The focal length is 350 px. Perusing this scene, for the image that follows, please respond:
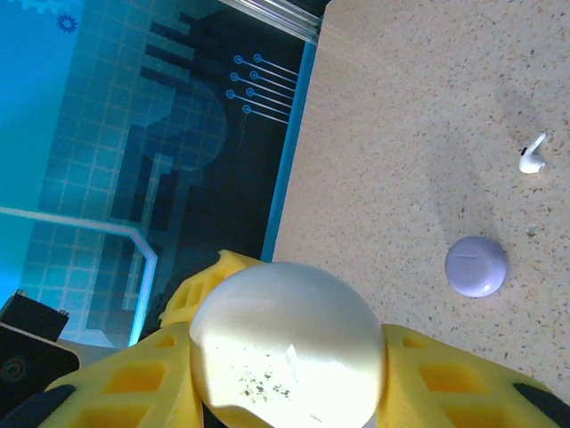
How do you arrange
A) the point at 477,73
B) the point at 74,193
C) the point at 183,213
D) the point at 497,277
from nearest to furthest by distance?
the point at 497,277, the point at 477,73, the point at 74,193, the point at 183,213

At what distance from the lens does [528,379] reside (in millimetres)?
63

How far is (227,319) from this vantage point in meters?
0.08

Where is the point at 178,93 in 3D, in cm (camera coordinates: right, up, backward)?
(-20.7, 23.9, -66.6)

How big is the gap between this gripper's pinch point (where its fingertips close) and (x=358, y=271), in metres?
0.35

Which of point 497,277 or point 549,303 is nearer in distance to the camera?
point 549,303

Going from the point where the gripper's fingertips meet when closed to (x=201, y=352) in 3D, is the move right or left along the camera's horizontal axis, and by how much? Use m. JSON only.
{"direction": "left", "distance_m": 0.020}

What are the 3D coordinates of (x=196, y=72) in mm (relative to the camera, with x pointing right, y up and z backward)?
(-176, 283, -678)

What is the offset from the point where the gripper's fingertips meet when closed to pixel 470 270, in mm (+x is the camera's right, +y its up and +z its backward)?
(146, -8, -184)

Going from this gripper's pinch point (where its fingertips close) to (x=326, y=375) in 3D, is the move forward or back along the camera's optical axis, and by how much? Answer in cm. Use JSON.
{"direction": "back", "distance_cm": 2.1}

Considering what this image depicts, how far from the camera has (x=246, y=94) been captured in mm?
723

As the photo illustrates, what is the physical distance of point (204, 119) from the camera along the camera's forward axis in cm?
68.9

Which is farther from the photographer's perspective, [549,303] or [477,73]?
[477,73]

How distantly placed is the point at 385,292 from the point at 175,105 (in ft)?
1.70

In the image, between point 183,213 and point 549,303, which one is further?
point 183,213

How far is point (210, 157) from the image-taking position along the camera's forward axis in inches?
27.46

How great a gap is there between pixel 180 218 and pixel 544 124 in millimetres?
583

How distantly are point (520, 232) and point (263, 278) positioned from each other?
0.27m

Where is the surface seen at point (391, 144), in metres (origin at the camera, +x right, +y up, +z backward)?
(0.129, 0.090, -0.428)

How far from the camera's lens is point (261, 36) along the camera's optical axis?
0.73 meters

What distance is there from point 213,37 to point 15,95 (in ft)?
1.17

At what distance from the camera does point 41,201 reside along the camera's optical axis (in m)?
0.58

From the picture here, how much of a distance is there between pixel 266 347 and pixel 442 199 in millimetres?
314

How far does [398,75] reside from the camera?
0.44 meters

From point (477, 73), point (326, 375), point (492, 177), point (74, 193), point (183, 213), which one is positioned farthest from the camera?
point (183, 213)

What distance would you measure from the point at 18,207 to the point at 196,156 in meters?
0.31

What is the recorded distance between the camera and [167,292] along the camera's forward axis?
67.5cm
